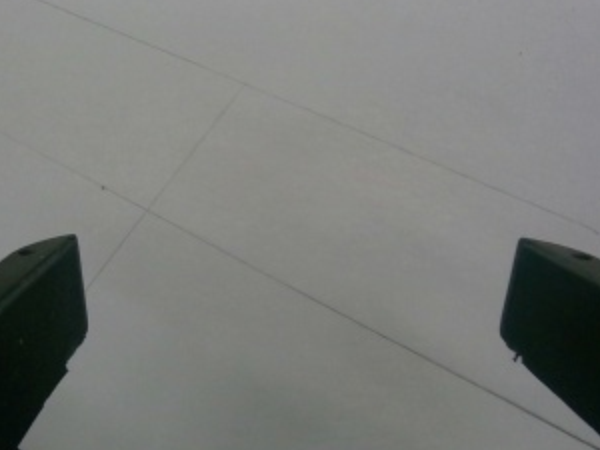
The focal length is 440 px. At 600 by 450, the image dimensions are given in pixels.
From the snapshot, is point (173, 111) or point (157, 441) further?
point (173, 111)

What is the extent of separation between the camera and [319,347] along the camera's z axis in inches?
7.17

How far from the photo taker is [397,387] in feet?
0.583

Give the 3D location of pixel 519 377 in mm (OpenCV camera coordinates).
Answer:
(87, 61, 183)

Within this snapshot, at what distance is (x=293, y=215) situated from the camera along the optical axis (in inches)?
8.20

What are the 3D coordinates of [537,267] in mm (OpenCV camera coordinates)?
(45, 8, 88)

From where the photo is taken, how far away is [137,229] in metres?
0.199

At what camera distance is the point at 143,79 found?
0.240 metres

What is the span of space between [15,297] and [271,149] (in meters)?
0.173

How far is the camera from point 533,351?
9.1cm

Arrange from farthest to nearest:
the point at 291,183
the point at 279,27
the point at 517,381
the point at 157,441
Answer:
the point at 279,27 > the point at 291,183 > the point at 517,381 > the point at 157,441

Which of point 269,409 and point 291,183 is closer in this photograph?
point 269,409

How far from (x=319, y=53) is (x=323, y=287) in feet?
0.466

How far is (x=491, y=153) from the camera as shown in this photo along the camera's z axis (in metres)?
0.232

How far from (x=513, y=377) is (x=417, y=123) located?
129mm

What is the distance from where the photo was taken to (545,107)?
0.814 feet

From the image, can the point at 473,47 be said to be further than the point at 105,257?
Yes

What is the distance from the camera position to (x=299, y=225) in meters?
0.206

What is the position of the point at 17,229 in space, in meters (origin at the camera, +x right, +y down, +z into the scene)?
(-0.136, 0.002, 0.194)

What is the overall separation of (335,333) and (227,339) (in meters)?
0.045

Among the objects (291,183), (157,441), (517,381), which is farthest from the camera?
(291,183)

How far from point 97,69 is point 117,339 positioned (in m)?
0.158

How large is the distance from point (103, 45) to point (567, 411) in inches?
11.55
